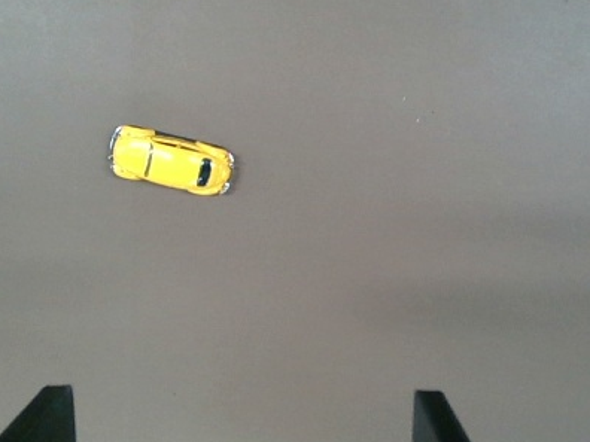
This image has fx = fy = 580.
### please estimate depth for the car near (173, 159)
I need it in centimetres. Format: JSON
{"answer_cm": 50.7}

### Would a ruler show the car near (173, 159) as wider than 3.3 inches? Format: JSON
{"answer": false}

